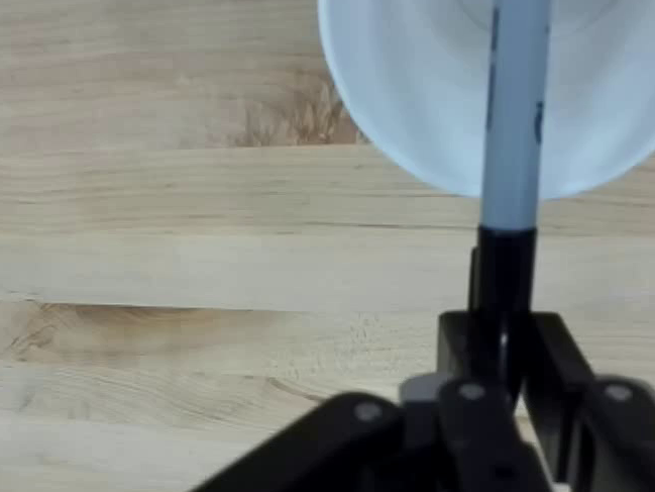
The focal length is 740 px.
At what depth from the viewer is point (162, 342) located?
40.4 cm

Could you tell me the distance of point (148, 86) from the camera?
1.074 ft

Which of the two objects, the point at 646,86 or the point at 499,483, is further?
the point at 646,86

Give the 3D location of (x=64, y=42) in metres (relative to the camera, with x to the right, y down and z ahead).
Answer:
(-0.112, -0.086, 0.329)

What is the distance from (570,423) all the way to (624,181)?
0.579ft

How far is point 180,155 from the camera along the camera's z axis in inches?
13.36

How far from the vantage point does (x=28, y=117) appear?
354 millimetres

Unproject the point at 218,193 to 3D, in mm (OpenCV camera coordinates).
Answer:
(-49, -24, 344)

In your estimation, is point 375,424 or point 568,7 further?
point 568,7

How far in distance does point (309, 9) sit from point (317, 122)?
0.04 m

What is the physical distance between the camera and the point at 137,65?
32.4cm

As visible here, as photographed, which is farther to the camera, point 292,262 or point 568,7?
point 292,262

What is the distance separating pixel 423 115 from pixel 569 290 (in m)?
0.15

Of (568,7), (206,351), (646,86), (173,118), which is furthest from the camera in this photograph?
(206,351)

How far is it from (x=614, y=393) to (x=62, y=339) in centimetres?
36.2

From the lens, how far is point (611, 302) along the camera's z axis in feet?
1.02

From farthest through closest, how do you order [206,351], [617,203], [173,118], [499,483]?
[206,351]
[173,118]
[617,203]
[499,483]

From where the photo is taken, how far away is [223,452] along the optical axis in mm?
435

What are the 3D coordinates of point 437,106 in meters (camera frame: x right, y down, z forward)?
(0.030, -0.038, 0.201)

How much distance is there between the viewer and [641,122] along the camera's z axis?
6.84 inches

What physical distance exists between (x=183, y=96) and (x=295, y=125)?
0.166ft

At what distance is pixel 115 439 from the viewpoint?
45.7cm
